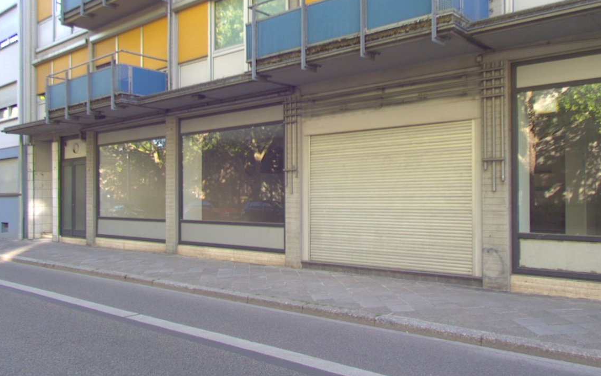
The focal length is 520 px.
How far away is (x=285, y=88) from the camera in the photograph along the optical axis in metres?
10.6

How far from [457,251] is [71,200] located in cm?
1264

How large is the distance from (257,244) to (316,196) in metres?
1.90

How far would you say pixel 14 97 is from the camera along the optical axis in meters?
19.3

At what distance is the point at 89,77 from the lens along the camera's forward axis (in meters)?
12.9

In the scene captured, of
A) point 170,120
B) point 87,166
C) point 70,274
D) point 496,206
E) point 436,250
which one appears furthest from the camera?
point 87,166

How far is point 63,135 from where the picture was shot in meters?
16.6

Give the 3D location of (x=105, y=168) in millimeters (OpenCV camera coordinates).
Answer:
(-5972, -592, 15753)

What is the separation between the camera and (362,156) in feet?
31.6

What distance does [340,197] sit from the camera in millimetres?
9954

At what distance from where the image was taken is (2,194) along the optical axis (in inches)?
785

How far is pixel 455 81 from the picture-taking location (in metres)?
8.32

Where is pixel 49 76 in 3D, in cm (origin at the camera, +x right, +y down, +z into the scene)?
(-857, -369, 1753)

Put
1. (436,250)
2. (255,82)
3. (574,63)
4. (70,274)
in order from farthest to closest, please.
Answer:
(70,274) > (255,82) > (436,250) > (574,63)

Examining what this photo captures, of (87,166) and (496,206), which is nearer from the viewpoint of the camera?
(496,206)

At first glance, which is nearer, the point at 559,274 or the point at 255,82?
the point at 559,274

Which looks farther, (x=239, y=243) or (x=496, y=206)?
(x=239, y=243)

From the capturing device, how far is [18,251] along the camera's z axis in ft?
49.2

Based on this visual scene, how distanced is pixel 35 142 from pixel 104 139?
15.0 feet

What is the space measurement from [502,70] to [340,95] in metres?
3.00

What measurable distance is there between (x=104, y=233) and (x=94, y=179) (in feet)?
5.43

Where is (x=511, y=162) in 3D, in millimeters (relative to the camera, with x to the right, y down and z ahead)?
(3122, -360, 7950)

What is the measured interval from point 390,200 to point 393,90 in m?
1.86
